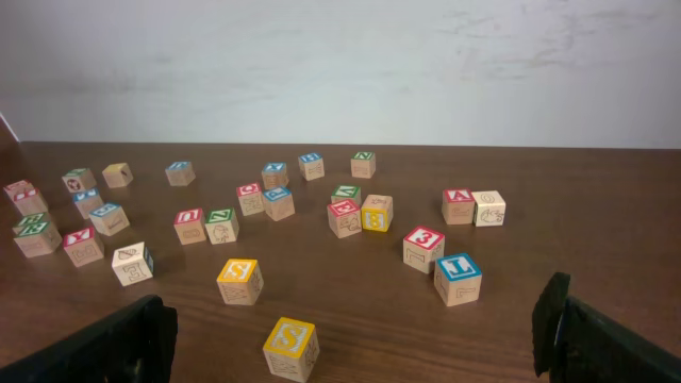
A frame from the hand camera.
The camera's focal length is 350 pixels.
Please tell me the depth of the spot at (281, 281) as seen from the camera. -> It's 352 mm away.
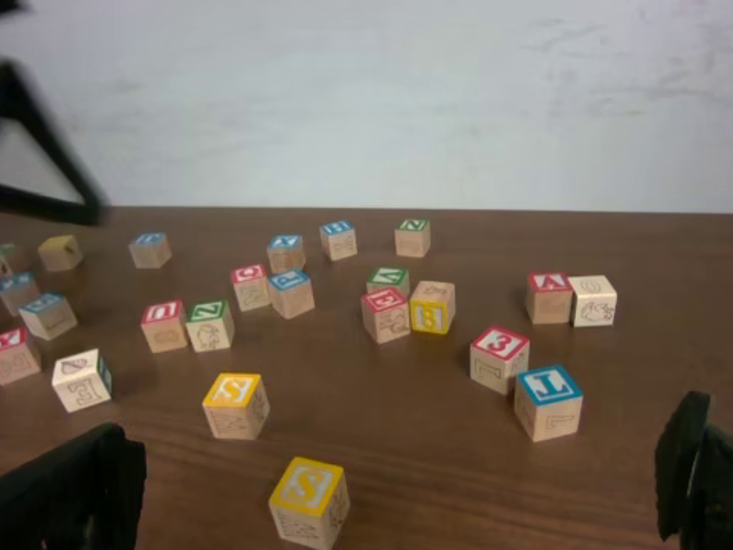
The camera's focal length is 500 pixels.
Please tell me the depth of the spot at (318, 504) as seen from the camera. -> It's 247 mm away.
